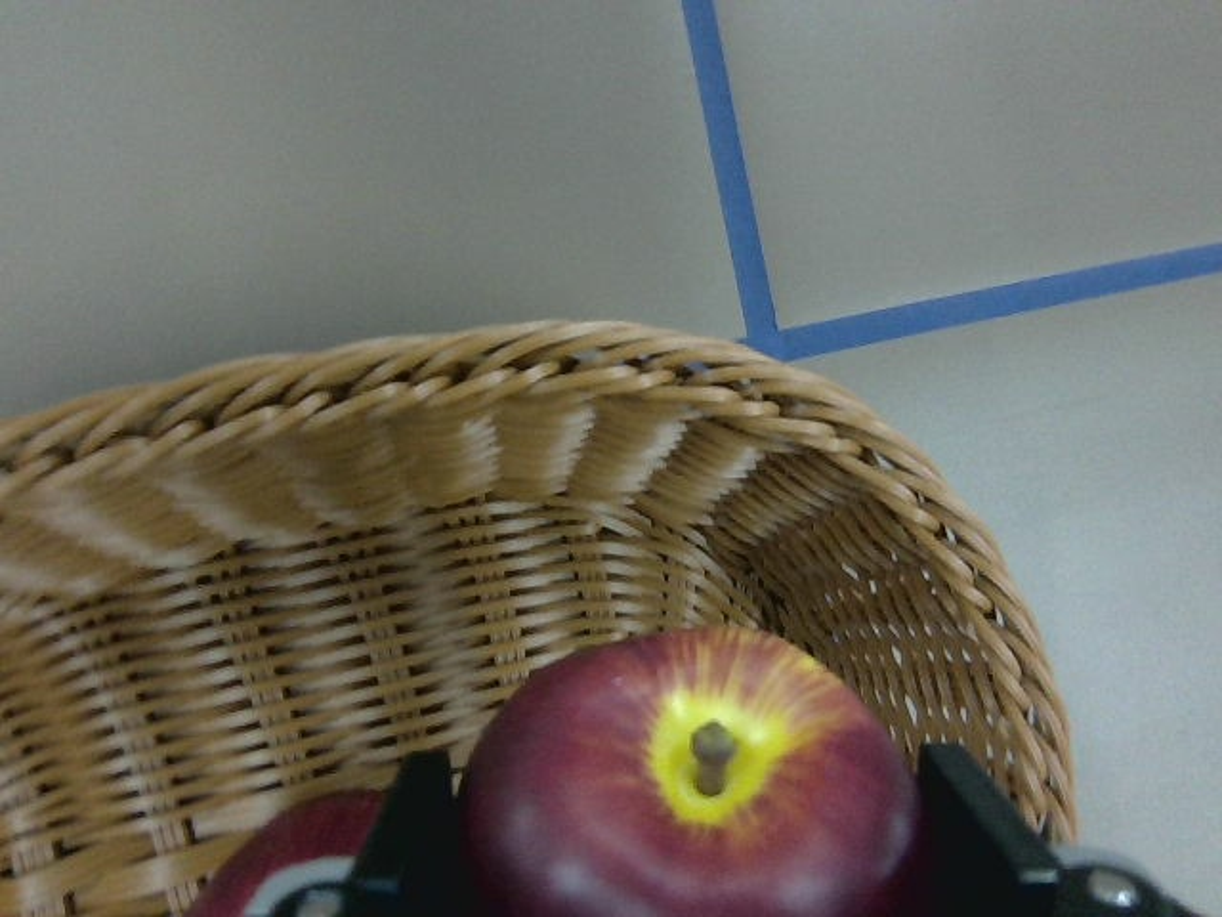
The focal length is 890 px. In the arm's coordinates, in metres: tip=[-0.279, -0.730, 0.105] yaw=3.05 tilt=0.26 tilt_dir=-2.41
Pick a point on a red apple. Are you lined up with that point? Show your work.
Red apple: at (684, 772)
Spot straight below the gripper: (680, 778)
Error right in the image ≈ -0.006 m
Error up in the image ≈ 0.009 m
Image right, in the arm's axes = (cos(yaw), sin(yaw)) = (cos(3.05), sin(3.05)) = (-0.996, 0.091)
Image up, in the arm's axes = (-sin(yaw), cos(yaw)) = (-0.091, -0.996)
Move = error right · image right + error up · image up = -0.006 · (-0.996, 0.091) + 0.009 · (-0.091, -0.996) = (0.005, -0.010) m
Target = tip + move = (-0.279, -0.730) + (0.005, -0.010) = (-0.274, -0.740) m
Distance to move = √(0.005² + (-0.010)²) = 0.011 m
Lined up (within 0.02 m)? 0.011 < 0.02, so yes
